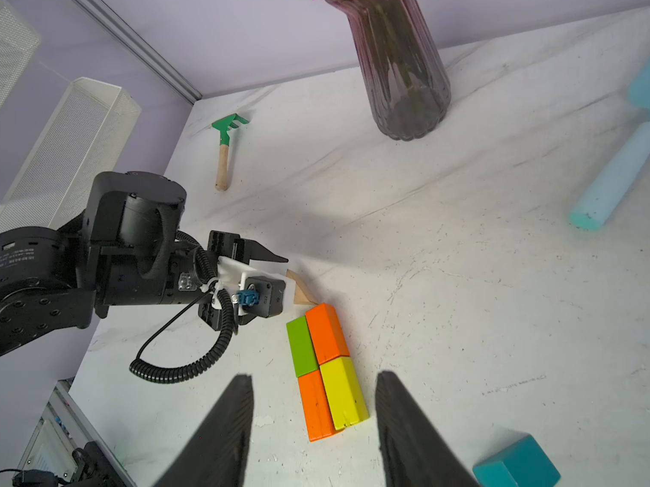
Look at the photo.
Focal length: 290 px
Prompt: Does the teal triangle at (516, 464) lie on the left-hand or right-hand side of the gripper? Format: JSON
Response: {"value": "right"}

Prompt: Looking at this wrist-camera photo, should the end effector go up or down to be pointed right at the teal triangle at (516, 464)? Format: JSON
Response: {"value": "down"}

